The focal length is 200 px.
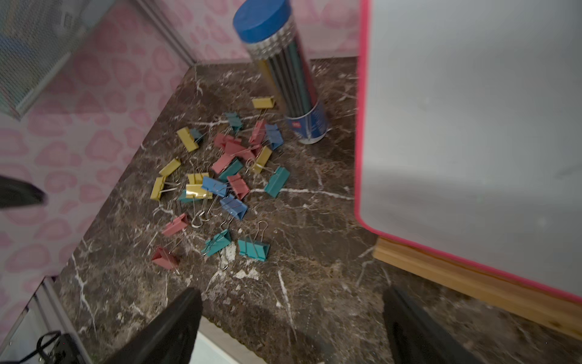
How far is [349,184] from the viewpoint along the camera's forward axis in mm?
320

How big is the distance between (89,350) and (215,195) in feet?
1.203

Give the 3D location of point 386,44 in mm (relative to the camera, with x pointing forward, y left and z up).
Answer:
(121, -58, 77)

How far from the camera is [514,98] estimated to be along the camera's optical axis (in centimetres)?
10.8

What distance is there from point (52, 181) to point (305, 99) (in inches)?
26.66

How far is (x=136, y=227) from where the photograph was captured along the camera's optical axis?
1.578ft

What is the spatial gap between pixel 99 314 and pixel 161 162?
33.1cm

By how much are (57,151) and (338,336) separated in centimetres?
74.6

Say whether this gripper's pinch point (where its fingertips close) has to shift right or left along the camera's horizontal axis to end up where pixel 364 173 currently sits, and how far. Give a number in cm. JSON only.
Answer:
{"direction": "right", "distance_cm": 7.0}

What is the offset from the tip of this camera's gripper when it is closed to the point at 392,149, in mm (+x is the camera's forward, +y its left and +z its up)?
(65, -81, 75)

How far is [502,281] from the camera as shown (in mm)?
178

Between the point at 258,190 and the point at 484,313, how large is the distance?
0.334m

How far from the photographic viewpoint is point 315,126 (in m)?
0.341

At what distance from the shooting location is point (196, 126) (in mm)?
540

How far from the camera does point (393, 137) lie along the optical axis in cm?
15.4

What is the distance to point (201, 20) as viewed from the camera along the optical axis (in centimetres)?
56.4

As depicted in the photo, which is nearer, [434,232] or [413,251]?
[434,232]

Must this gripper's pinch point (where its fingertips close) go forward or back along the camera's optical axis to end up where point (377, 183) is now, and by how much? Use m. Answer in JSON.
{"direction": "forward", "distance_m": 0.092}

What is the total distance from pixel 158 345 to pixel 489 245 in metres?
0.234

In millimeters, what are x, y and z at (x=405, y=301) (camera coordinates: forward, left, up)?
(80, -46, -44)

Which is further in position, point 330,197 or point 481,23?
point 330,197

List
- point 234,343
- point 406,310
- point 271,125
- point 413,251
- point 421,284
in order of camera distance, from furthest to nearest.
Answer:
point 271,125, point 234,343, point 421,284, point 413,251, point 406,310

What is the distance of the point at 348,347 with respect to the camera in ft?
0.801

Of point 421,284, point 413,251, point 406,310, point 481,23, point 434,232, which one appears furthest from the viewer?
point 421,284

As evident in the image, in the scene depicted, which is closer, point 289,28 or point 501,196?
point 501,196

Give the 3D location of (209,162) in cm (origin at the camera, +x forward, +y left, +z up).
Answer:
(46.8, 18.3, 4.4)

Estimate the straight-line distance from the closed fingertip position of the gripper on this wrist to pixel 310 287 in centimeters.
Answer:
21.1
